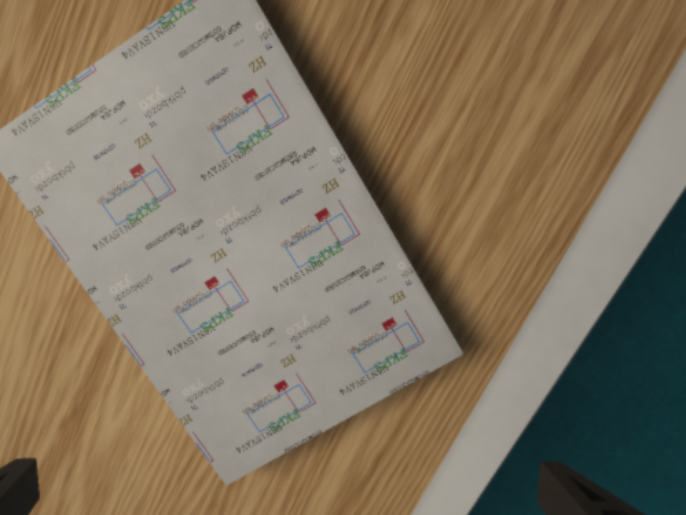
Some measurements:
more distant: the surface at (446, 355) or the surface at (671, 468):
The surface at (671, 468).
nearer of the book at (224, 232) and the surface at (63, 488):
The book at (224, 232).
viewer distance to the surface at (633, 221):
332 mm.
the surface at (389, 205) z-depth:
322 mm.
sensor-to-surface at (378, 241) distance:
298 mm.
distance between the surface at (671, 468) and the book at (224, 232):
1077 mm.
